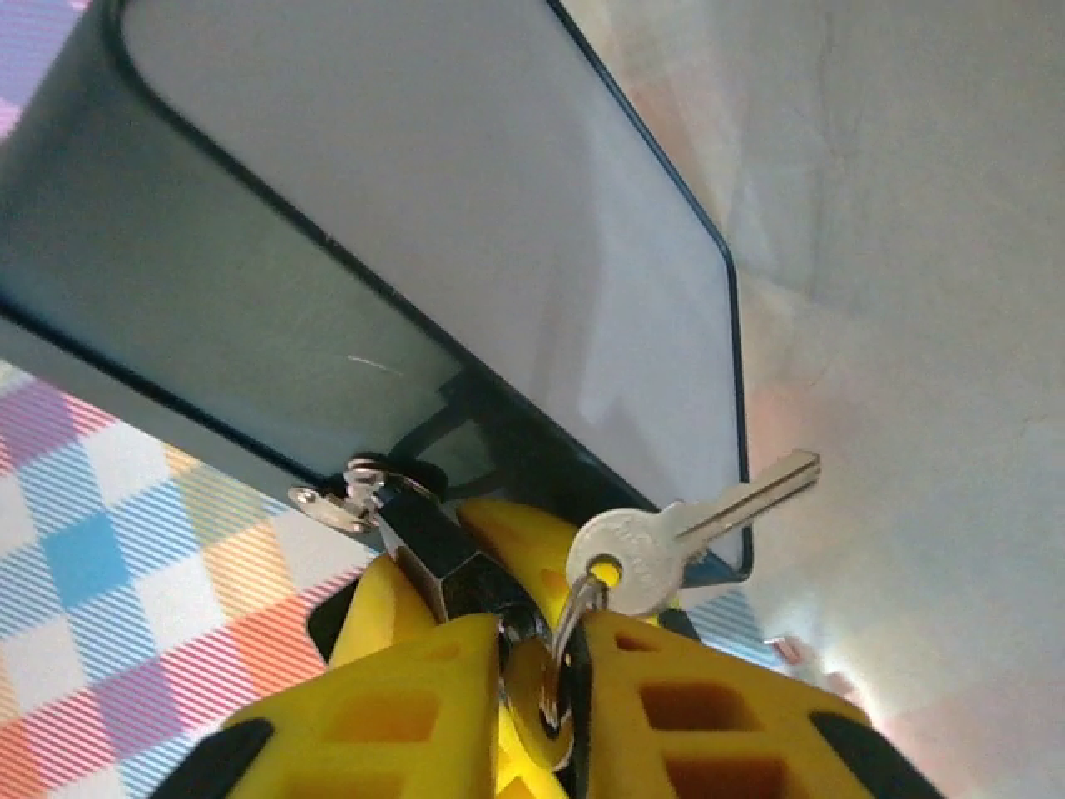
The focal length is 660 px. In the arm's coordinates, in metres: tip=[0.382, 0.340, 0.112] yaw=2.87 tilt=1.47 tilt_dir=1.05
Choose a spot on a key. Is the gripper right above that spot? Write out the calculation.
Key: at (649, 548)
Where the gripper would land: (535, 648)
Error right in the image ≈ -0.008 m (measured in the arm's xy plane; from this camera angle, the point appears right of the landing spot)
Error up in the image ≈ -0.001 m
Image right, in the arm's axes = (cos(yaw), sin(yaw)) = (cos(2.87), sin(2.87)) = (-0.963, 0.268)
Image up, in the arm's axes = (-sin(yaw), cos(yaw)) = (-0.268, -0.963)
Move = error right × image right + error up × image up = -0.008 × (-0.963, 0.268) + (-0.001) × (-0.268, -0.963) = (0.008, -0.001) m
Target = tip + move = (0.382, 0.340) + (0.008, -0.001) = (0.390, 0.339) m
Distance to move = √(0.008² + (-0.001)²) = 0.008 m
Lined up (within 0.02 m)? 0.008 < 0.02, so yes
